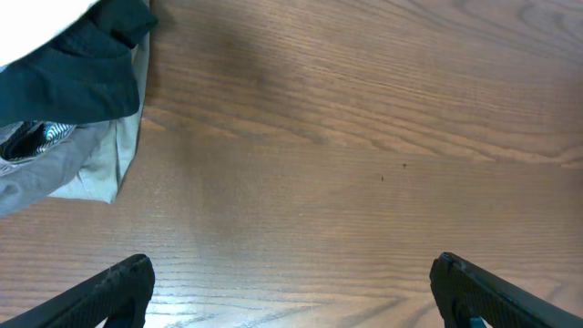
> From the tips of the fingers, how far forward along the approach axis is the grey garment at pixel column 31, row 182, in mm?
111
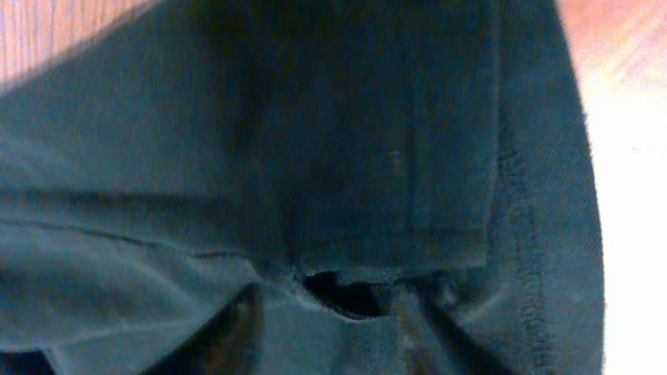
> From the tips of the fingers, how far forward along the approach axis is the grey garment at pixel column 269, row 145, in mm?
24
